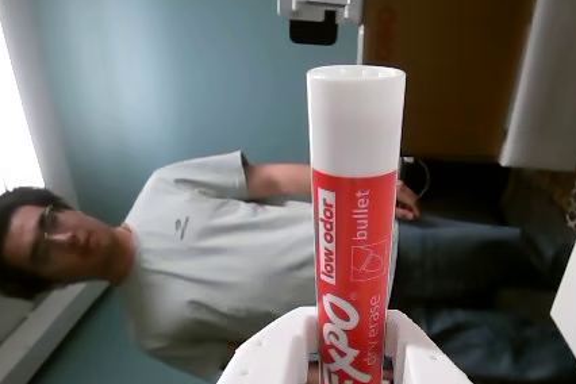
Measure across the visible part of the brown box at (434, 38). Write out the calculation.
True size ≈ 25.4 cm
Edges: (364, 32), (523, 46)
Size in the image = √((523 − 364)² + (46 − 32)²) = 160 px
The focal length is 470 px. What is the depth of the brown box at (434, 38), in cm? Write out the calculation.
Depth = focal length × true size / size in the image = 470 × 25.4 / 160 = 74.6 cm
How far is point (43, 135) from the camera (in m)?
3.021
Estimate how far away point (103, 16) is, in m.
2.713
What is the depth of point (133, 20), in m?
2.715
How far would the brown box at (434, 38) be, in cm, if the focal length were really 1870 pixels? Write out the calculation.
Depth = focal length × true size / size in the image = 1870 × 25.4 / 160 = 296.9 cm
